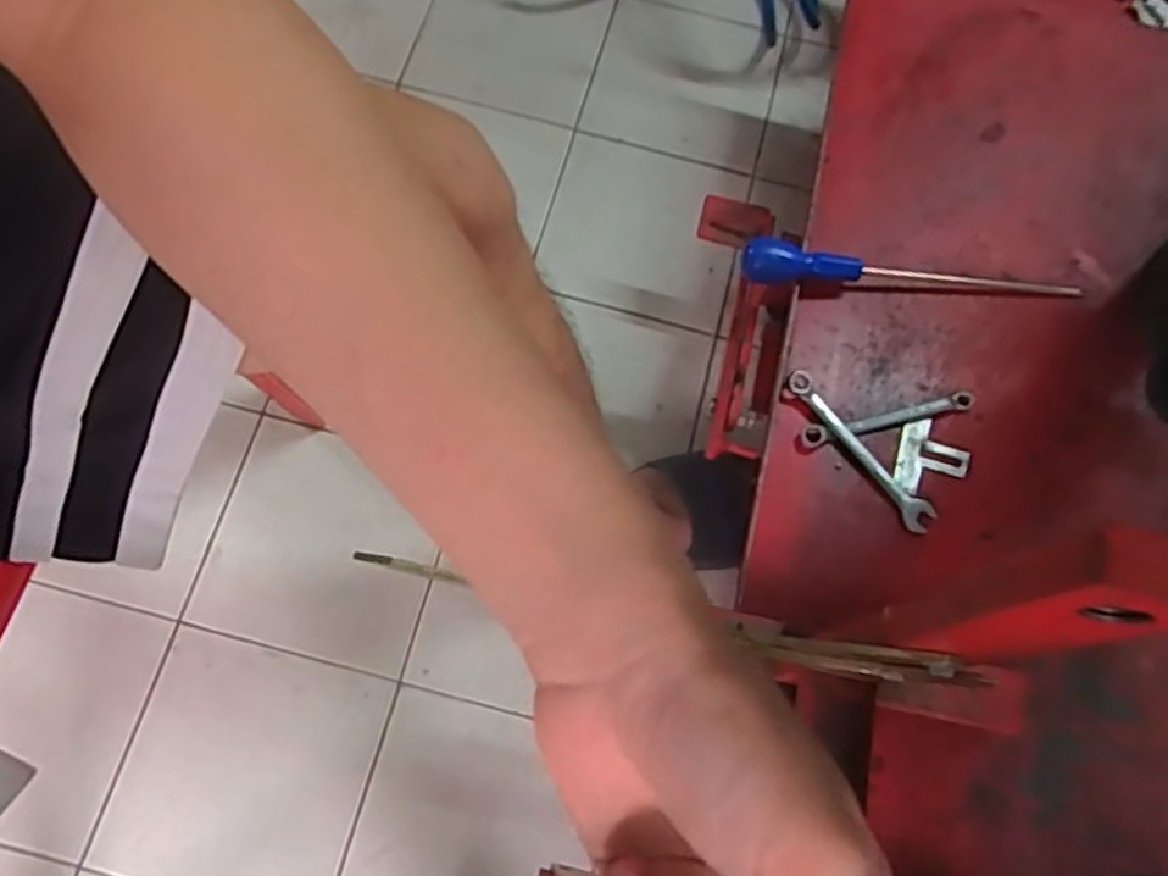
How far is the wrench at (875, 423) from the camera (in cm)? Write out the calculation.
Edges: (799, 439), (972, 395)
True span across the line of sight ≈ 13.4 cm
Apparent span = √((972 − 799)² + (439 − 395)²) = 179 px
Focal length ≈ 870 px
Depth = focal length × true span / apparent span = 870 × 13.4 / 179 = 65.1 cm
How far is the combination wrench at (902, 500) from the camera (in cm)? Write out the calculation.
Edges: (791, 371), (926, 528)
True span across the line of sight ≈ 15.3 cm
Apparent span = √((926 − 791)² + (528 − 371)²) = 207 px
Depth = focal length × true span / apparent span = 870 × 15.3 / 207 = 64.3 cm
